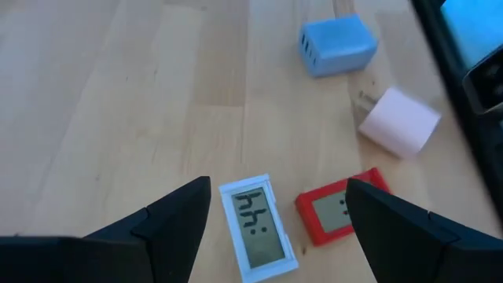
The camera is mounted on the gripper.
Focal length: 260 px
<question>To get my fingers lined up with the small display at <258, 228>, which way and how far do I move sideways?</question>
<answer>left 0.3 inches</answer>
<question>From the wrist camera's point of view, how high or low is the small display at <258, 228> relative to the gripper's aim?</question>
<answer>down 2.4 inches</answer>
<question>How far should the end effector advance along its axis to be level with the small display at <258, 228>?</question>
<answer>approx. 2.0 inches</answer>
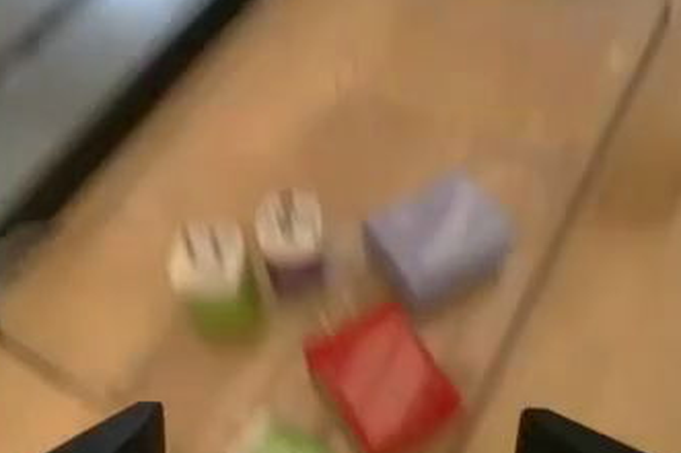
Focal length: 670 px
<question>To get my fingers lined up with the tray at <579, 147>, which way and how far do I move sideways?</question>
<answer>right 6.0 inches</answer>
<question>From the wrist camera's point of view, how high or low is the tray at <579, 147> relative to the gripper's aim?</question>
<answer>up 0.8 inches</answer>
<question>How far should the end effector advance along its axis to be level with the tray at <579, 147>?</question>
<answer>approx. 10.8 inches</answer>
